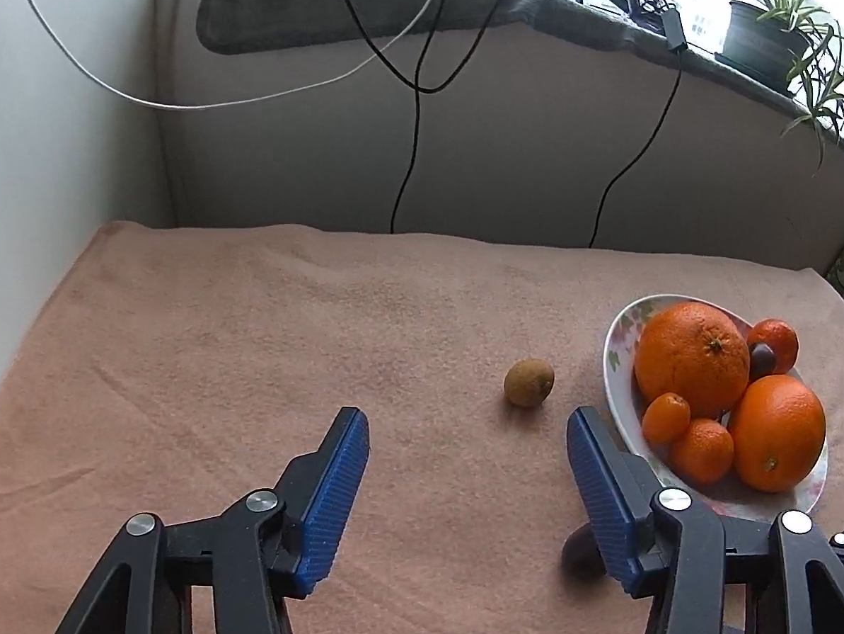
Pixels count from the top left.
**Question:** If the image is rotated 180 degrees, which side of the kiwi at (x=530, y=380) does the potted plant end up on: right or left?
**Answer:** left

**Question:** With view-space z negative in front of the camera, would the potted plant or the kiwi have a z of greater magnitude? Answer the potted plant or the kiwi.
**Answer:** the potted plant

**Question:** Listing them left to right as the camera sees them, which should I name first, the potted plant or the kiwi?
**Answer:** the kiwi

**Question:** Compared with the kiwi, does the potted plant need the focus ring turned more toward infinity?
**Answer:** yes

